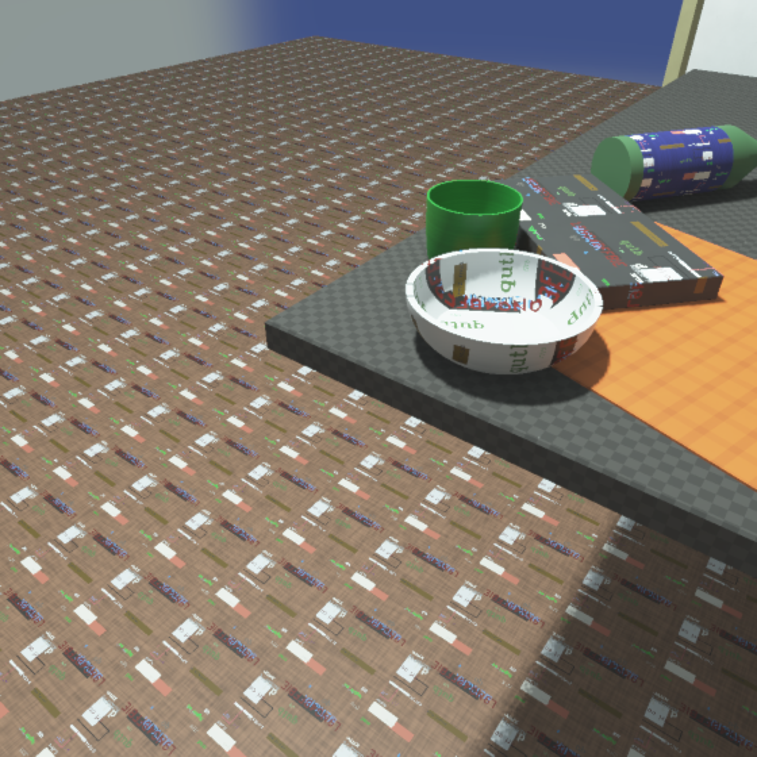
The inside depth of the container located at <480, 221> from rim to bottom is 5 cm.
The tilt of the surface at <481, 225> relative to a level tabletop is 89°.
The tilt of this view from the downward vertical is 53°.
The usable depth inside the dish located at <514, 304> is 4 cm.
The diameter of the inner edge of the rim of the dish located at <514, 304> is 13 cm.
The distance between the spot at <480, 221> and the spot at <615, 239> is 13 cm.
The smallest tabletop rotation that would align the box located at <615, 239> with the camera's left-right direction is 79°.
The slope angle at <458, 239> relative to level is 88°.
